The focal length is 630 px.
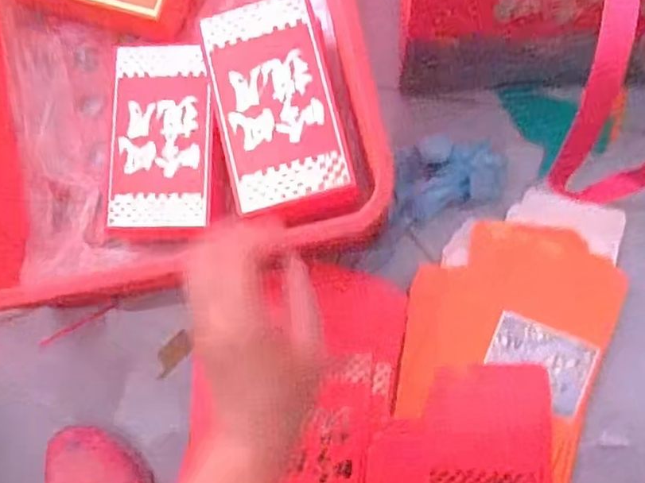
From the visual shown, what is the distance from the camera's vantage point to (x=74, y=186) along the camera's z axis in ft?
1.917

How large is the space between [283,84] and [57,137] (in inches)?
9.78

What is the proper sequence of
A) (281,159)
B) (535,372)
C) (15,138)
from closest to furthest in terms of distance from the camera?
1. (281,159)
2. (535,372)
3. (15,138)

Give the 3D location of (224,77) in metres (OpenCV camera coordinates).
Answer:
(-0.076, -0.128, 0.488)

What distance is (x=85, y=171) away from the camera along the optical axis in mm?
588

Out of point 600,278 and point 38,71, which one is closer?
point 600,278

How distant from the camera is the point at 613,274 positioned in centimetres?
53.5

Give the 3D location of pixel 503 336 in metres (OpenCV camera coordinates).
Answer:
(0.154, 0.081, 0.534)

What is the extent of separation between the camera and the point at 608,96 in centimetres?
40.7

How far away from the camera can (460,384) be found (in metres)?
0.534

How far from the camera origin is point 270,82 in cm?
48.2

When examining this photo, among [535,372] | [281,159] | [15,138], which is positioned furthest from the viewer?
[15,138]

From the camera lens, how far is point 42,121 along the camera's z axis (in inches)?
23.31

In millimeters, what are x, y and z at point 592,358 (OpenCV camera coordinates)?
(227, 99, 529)

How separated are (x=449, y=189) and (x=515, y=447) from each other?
222 millimetres

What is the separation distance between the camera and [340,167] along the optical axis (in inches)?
18.38

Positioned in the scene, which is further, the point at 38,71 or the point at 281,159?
the point at 38,71

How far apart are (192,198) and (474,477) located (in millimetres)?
332

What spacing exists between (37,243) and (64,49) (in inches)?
7.53

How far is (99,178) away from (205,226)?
138 millimetres

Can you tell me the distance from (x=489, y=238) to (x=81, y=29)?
1.425ft

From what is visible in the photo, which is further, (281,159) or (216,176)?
(216,176)

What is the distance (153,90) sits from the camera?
54.9 cm
